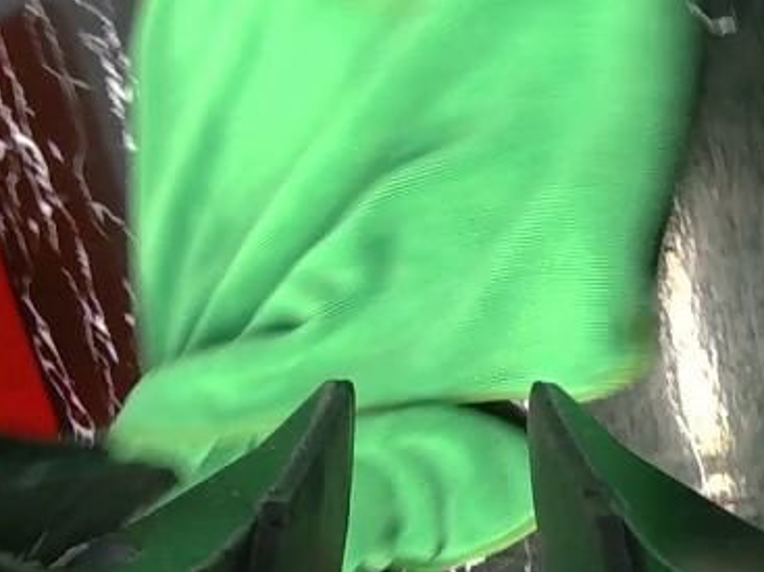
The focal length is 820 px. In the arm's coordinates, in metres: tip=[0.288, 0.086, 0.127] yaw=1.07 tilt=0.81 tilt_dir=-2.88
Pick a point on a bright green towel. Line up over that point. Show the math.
Bright green towel: at (415, 32)
Spot straight below the gripper: (682, 254)
Gap right in the image: about -0.087 m
Gap up in the image: about 0.064 m
Image right, in the arm's axes = (cos(yaw), sin(yaw)) = (cos(1.07), sin(1.07)) = (0.480, 0.877)
Image up, in the arm's axes = (-sin(yaw), cos(yaw)) = (-0.877, 0.480)
Move = gap right * image right + gap up * image up = -0.087 * (0.480, 0.877) + 0.064 * (-0.877, 0.480) = (-0.098, -0.046) m
New position = tip + move = (0.288, 0.086) + (-0.098, -0.046) = (0.190, 0.040) m
Distance to move = sqrt((-0.098)^2 + (-0.046)^2) = 0.108 m
Lined up before the move (within 0.02 m)? 0.108 >= 0.02, so no
